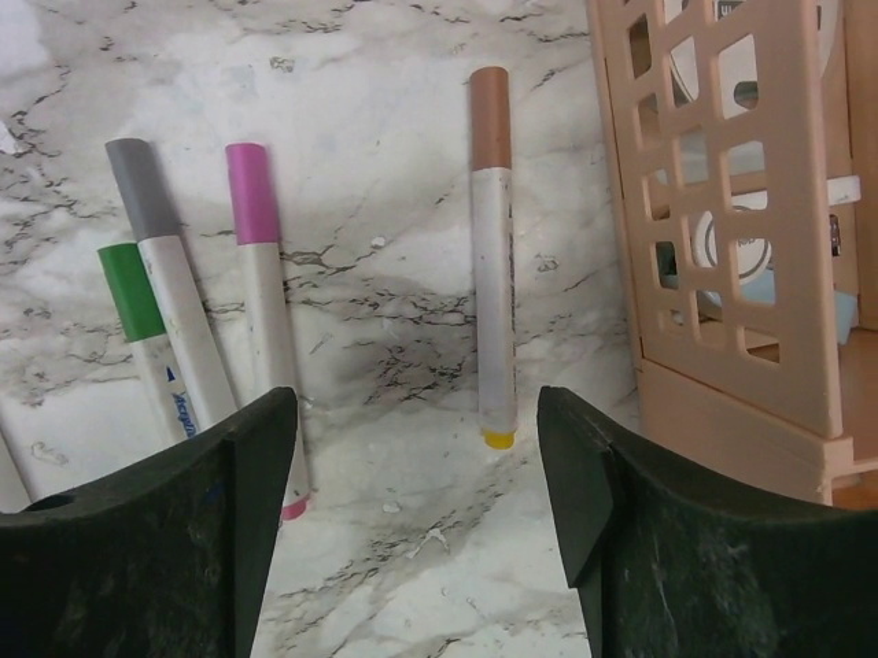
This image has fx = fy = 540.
L/R of the teal cap w.r.t. gripper	Left.
the teal cap axial distance ahead of gripper	43 millimetres.
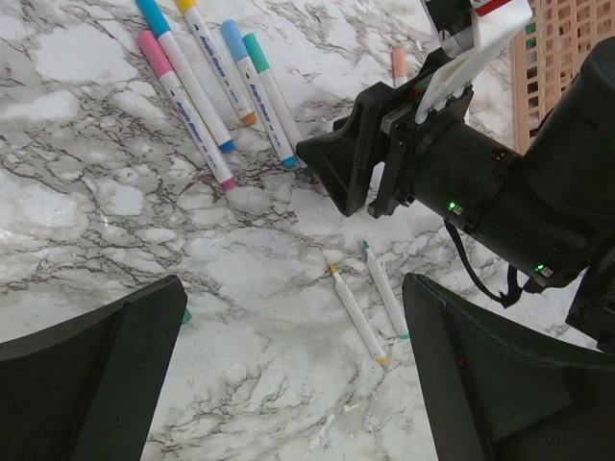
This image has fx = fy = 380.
L/R of the green cap at pixel (x=251, y=42) w.r.t. gripper	Left.
the pink pen at pixel (x=148, y=43) axial distance ahead of gripper	191 millimetres.
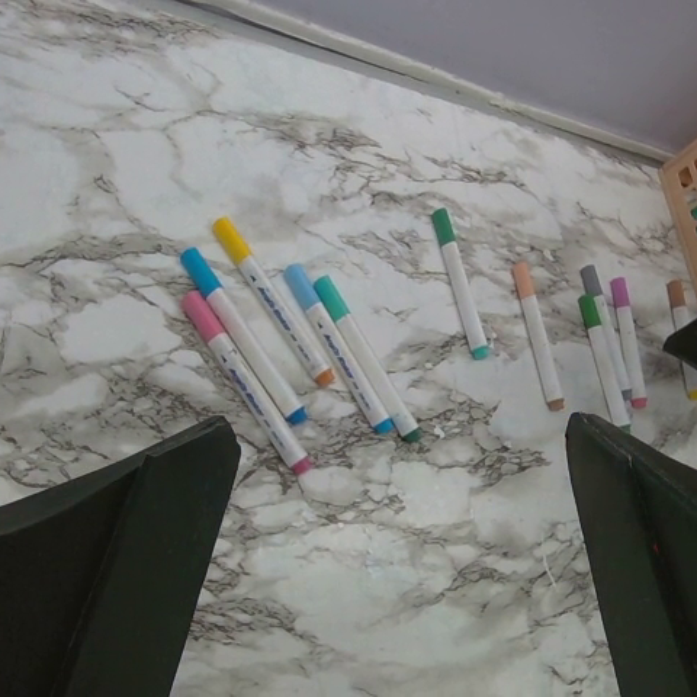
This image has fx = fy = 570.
L/R of the teal cap at pixel (x=324, y=286) w.r.t. gripper	Left.
the teal cap at pixel (x=324, y=286) axial distance ahead of gripper	193 millimetres.
